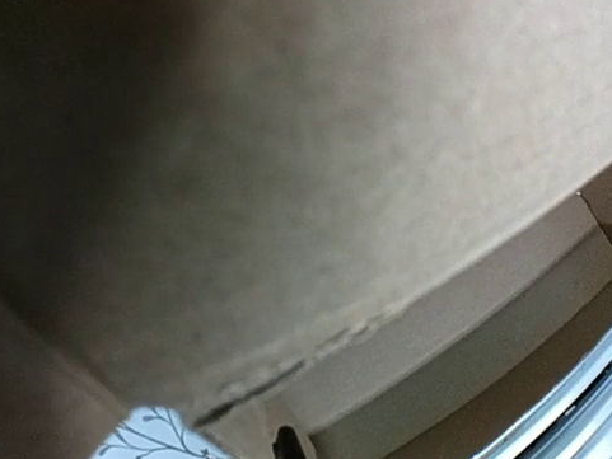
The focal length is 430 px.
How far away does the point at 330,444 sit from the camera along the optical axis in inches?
8.16

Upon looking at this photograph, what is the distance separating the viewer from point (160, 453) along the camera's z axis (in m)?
0.191

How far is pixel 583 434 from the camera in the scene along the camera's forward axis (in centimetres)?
23.0

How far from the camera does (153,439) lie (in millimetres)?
192

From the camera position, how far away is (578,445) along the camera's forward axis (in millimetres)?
227

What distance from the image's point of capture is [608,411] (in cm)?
23.8
